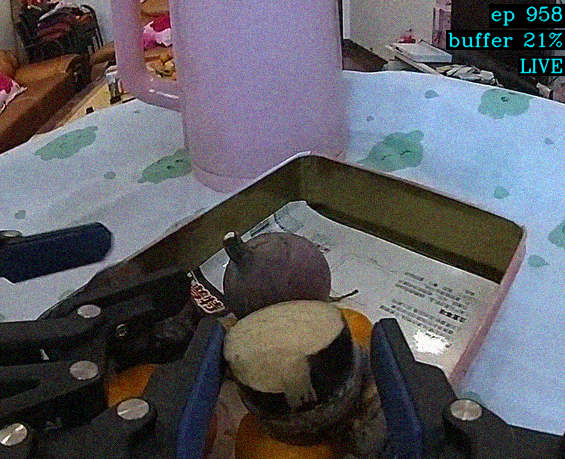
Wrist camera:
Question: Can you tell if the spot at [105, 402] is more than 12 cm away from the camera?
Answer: no

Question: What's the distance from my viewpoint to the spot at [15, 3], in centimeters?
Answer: The camera is 306.8 cm from the spot at [15, 3].

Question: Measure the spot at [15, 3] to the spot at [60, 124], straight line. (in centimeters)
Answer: It's about 295.4 cm.

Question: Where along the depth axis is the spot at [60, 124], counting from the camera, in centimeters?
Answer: Looks like 150.9 cm.

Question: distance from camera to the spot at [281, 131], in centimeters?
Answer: It's 30.1 cm away.

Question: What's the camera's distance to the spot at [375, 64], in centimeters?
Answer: Around 320.7 cm.

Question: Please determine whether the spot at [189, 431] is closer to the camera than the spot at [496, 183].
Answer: yes

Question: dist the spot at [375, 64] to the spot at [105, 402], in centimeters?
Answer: I'd say 351.2 cm.

